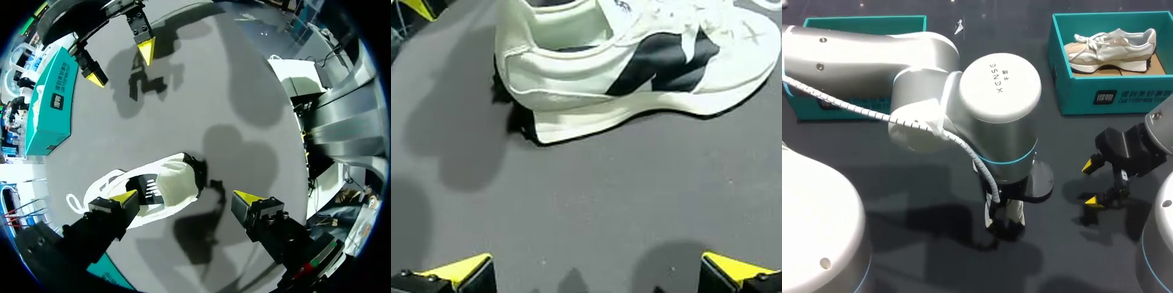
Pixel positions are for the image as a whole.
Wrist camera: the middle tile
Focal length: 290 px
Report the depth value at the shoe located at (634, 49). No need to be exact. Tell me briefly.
The camera sees the shoe located at (634, 49) at a depth of 19 centimetres.

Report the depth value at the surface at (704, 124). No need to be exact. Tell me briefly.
The camera sees the surface at (704, 124) at a depth of 25 centimetres.

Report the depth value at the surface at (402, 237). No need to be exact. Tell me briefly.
The camera sees the surface at (402, 237) at a depth of 23 centimetres.

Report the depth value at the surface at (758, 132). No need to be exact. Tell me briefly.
The camera sees the surface at (758, 132) at a depth of 24 centimetres.

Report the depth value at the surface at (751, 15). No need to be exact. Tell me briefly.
The camera sees the surface at (751, 15) at a depth of 24 centimetres.

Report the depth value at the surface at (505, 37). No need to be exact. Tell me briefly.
The camera sees the surface at (505, 37) at a depth of 19 centimetres.

